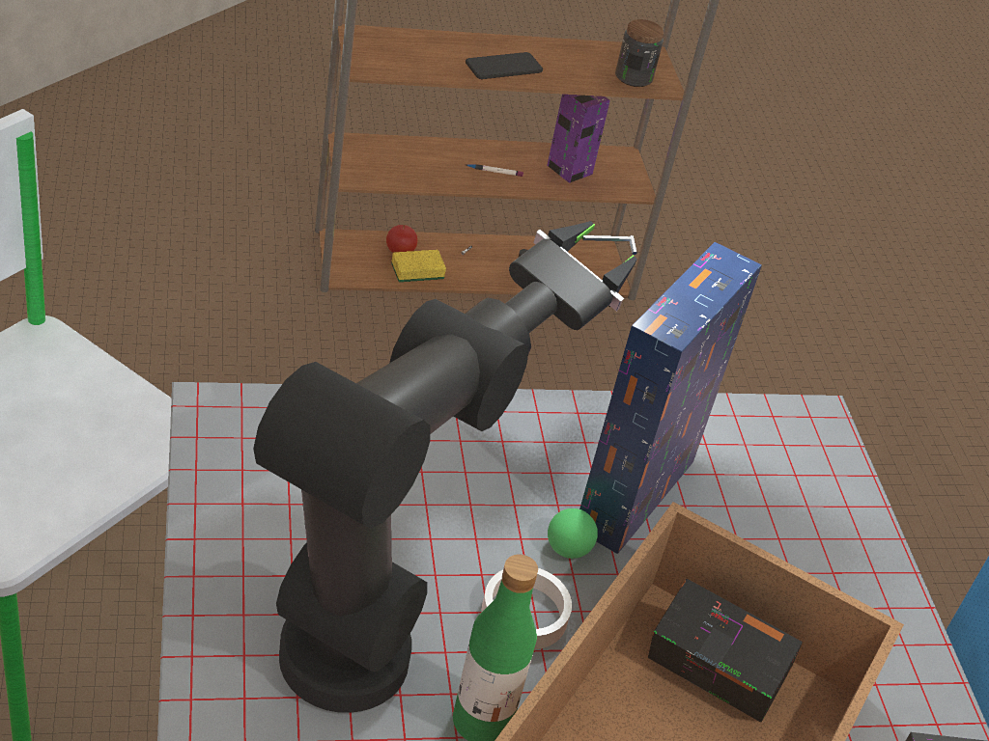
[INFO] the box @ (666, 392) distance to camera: 1.5 m
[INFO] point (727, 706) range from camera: 1.5 m
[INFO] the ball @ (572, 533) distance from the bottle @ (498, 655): 0.3 m
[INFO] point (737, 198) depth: 3.8 m
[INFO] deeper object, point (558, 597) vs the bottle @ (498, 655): Point (558, 597)
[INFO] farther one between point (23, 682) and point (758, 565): Point (23, 682)
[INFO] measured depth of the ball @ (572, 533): 1.6 m
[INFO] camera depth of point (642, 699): 1.5 m
